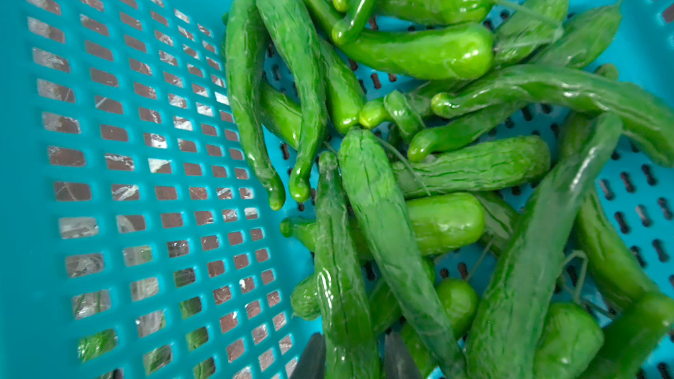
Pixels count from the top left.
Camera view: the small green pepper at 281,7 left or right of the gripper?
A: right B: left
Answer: B
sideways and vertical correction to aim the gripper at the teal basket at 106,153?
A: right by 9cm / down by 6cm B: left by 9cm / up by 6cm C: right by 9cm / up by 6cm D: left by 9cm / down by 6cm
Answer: B
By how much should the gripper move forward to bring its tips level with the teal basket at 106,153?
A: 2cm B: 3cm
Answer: B
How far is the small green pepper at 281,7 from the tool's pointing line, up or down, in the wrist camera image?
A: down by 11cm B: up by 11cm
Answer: B
